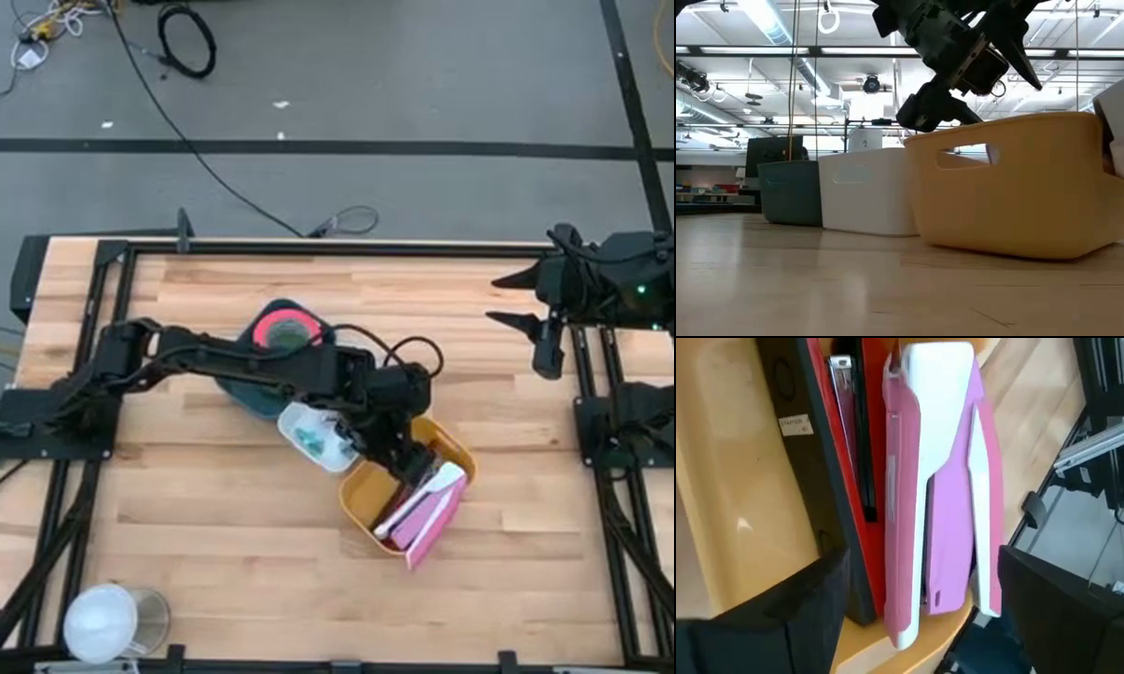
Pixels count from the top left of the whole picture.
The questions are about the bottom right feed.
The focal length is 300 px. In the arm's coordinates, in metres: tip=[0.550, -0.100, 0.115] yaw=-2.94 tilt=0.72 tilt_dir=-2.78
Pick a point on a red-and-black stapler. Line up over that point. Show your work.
Red-and-black stapler: pixel (851, 478)
Going straight down, the gripper lands at: (823, 517)
Offset right in the picture ≈ 0.009 m
Offset up in the picture ≈ 0.023 m
Picture right, in the arm's axes = (cos(yaw), sin(yaw)) = (cos(-2.94), sin(-2.94)) = (-0.980, -0.200)
Picture up, in the arm's axes = (-sin(yaw), cos(yaw)) = (0.200, -0.980)
Move = offset right * picture right + offset up * picture up = 0.009 * (-0.980, -0.200) + 0.023 * (0.200, -0.980) = (-0.004, -0.024) m
New position = tip + move = (0.550, -0.100) + (-0.004, -0.024) = (0.546, -0.124) m
Distance to move = sqrt((-0.004)^2 + (-0.024)^2) = 0.024 m
Already lined up (within 0.02 m)? 0.024 >= 0.02, so no
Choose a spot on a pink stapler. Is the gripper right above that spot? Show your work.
Pink stapler: pixel (935, 487)
Going straight down, the gripper lands at: (823, 517)
Offset right in the picture ≈ 0.040 m
Offset up in the picture ≈ 0.018 m
Picture right, in the arm's axes = (cos(yaw), sin(yaw)) = (cos(-2.94), sin(-2.94)) = (-0.980, -0.200)
Picture up, in the arm's axes = (-sin(yaw), cos(yaw)) = (0.200, -0.980)
Move = offset right * picture right + offset up * picture up = 0.040 * (-0.980, -0.200) + 0.018 * (0.200, -0.980) = (-0.036, -0.026) m
New position = tip + move = (0.550, -0.100) + (-0.036, -0.026) = (0.514, -0.126) m
Distance to move = sqrt((-0.036)^2 + (-0.026)^2) = 0.044 m
Lined up (within 0.02 m)? 0.044 >= 0.02, so no
